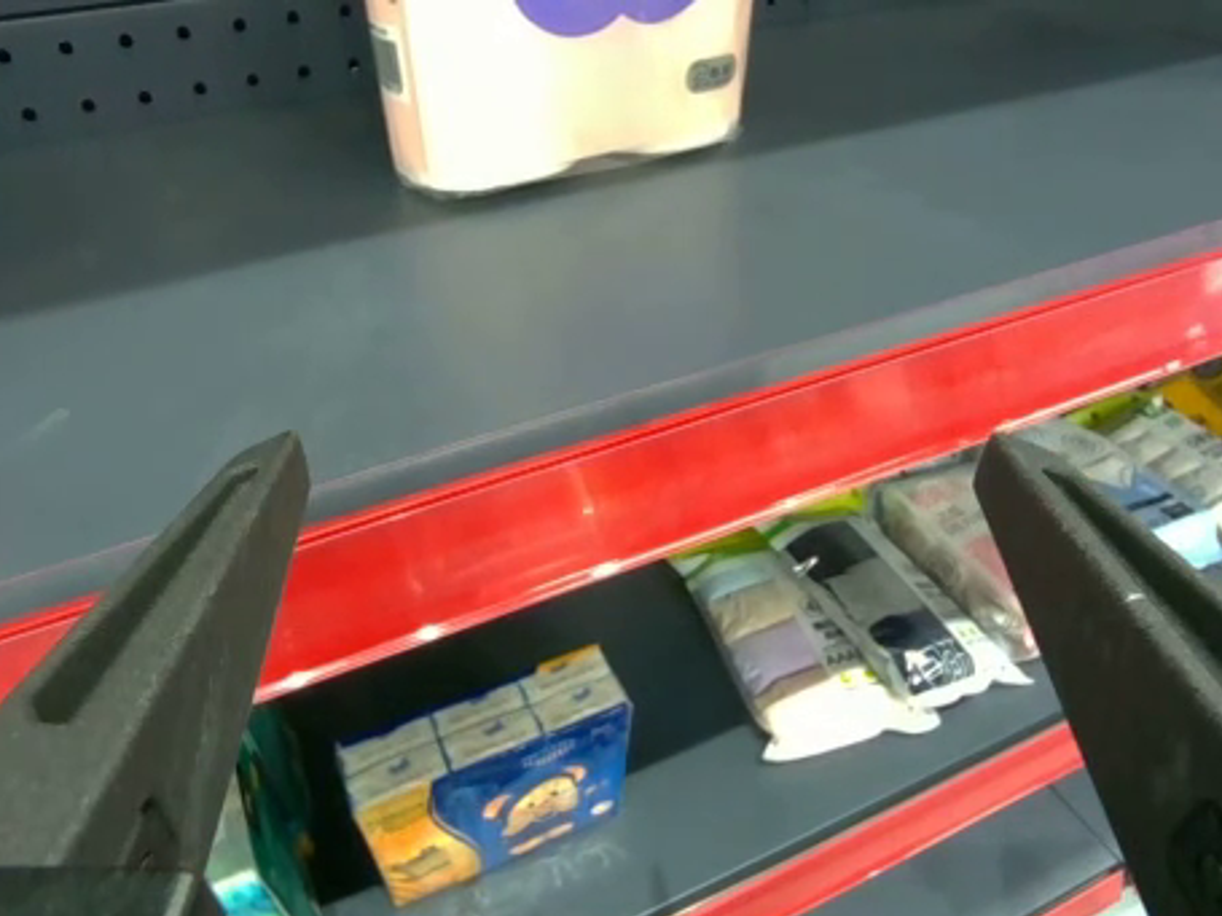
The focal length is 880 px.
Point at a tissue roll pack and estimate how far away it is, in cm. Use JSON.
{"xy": [533, 84], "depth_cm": 33.3}
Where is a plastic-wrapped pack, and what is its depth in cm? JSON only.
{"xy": [949, 662], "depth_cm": 61.1}
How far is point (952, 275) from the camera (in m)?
0.302
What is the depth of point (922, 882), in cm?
86.8
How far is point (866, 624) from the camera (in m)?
0.630
